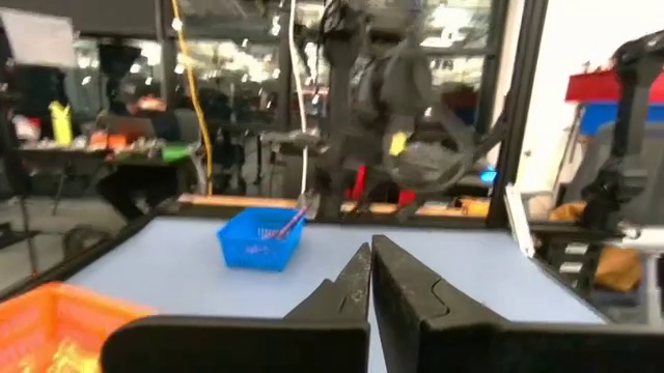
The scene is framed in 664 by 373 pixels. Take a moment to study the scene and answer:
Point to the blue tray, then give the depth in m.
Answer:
(259, 240), 0.496 m

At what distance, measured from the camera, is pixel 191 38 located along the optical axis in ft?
10.632

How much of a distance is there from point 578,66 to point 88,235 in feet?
11.164

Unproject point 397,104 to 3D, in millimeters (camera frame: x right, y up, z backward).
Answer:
(75, 102, -399)

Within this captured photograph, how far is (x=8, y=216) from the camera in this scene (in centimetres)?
280.0

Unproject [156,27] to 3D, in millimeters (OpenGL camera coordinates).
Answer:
(-1647, 1499, -3064)

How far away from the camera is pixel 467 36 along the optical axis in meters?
3.343

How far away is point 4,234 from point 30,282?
2.870 m

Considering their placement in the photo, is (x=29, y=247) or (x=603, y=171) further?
(x=29, y=247)

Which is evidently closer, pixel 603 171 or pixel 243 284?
pixel 243 284

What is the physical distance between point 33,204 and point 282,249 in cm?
386.4

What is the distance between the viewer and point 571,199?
161.9cm

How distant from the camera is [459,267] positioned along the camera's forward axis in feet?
1.817

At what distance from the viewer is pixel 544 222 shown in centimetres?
75.5

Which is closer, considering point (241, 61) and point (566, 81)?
point (566, 81)

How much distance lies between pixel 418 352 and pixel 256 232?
58.9 cm

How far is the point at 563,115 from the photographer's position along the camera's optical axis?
2.781 m

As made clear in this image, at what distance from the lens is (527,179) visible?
3045 mm
